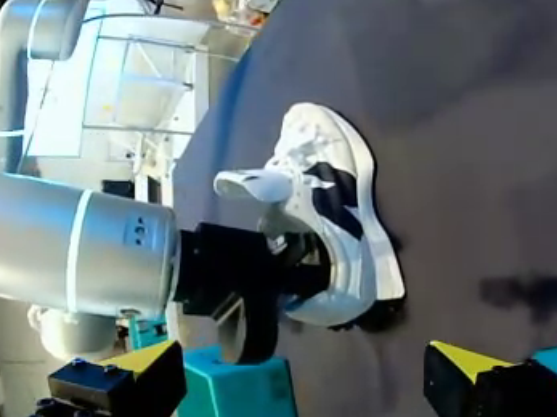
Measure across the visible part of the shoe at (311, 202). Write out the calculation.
Actual span ≈ 20.8 cm
Endpoints: (277, 143), (372, 307)
Apparent span = √((372 - 277)² + (307 - 143)²) = 190 px
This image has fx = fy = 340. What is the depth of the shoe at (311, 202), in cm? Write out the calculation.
Depth = focal length · actual span / apparent span = 340 · 20.8 / 190 = 37.2 cm
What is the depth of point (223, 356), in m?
0.274
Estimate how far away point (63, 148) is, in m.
1.686
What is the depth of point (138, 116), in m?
3.743
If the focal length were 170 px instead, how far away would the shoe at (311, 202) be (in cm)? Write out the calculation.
Depth = focal length · actual span / apparent span = 170 · 20.8 / 190 = 18.6 cm
